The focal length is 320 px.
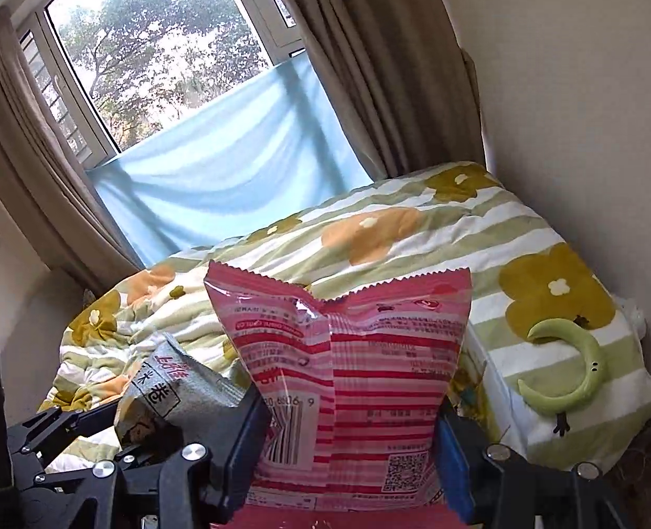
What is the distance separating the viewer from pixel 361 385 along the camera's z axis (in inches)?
3.78

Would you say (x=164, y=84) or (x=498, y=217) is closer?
(x=498, y=217)

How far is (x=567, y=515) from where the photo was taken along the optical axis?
43mm

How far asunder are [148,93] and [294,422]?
1.593 metres

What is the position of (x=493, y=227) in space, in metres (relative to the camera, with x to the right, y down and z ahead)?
(0.442, -0.110, 0.769)

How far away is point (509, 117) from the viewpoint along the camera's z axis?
90.8 cm

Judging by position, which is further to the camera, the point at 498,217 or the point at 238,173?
the point at 238,173

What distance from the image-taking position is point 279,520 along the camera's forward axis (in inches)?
3.46

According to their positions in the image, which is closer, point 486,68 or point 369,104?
point 486,68

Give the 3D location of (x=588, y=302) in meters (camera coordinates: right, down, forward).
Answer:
(0.536, 0.057, 0.492)

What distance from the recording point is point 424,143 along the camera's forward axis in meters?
1.291

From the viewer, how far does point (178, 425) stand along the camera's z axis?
149 millimetres

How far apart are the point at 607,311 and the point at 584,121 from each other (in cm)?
45.3

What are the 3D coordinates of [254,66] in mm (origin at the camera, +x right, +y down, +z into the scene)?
(-315, -876, 1188)

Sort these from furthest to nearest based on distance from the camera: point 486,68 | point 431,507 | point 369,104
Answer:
point 369,104 → point 486,68 → point 431,507

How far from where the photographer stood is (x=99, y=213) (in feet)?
4.234

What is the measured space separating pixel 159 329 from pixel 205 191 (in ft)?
2.364

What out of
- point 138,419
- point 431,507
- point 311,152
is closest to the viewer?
point 431,507

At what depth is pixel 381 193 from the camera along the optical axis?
1.145 metres

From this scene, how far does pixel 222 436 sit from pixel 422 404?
0.207 feet

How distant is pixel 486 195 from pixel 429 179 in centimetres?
27.8

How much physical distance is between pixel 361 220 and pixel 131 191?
1199 millimetres

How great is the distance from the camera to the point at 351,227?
3.121 ft
